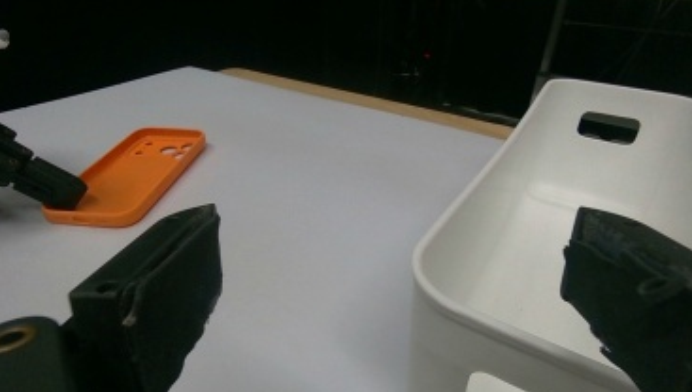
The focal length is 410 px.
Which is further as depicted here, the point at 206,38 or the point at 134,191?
the point at 206,38

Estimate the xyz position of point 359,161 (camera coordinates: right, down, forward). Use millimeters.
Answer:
(13, -34, 399)

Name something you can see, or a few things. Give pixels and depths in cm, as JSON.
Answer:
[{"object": "bin", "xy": [555, 234], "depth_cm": 29.7}]

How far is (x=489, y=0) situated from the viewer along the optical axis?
1.801m

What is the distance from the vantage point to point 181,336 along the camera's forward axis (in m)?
0.076

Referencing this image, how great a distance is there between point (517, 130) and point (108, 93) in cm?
54.3

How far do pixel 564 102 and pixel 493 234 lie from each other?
128mm

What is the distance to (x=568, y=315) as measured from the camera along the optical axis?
233 millimetres

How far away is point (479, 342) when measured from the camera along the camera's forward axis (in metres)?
0.108

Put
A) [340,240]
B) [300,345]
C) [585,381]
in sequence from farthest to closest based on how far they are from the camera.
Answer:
[340,240] → [300,345] → [585,381]

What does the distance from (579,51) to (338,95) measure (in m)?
1.479

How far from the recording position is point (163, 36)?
122.9 cm

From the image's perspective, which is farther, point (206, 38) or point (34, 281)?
point (206, 38)

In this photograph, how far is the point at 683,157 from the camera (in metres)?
0.265

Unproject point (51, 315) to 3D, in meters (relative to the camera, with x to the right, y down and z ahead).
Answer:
(-0.168, 0.068, 0.231)

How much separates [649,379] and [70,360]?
9.2cm

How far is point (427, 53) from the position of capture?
1.981 metres

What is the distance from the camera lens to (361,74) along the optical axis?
1591 millimetres
